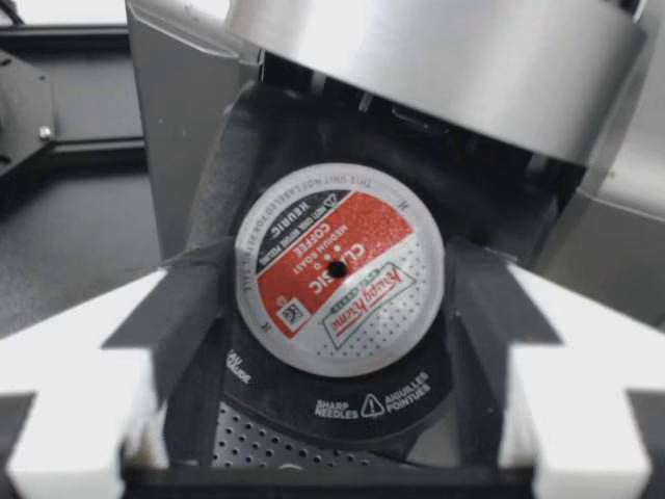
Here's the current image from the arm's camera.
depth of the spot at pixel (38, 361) 7.0 cm.
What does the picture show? A gripper's view of an open coffee machine with a pierced coffee pod sitting in its black holder.
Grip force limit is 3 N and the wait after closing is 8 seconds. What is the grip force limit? 3 N
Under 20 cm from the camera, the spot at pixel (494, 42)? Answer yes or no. Yes.
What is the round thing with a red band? It is a single-serve coffee pod with a printed foil lid.
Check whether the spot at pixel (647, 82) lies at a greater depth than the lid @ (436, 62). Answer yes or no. Yes.
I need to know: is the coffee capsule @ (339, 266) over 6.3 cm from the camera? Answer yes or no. Yes.
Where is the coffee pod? In the machine's black holder
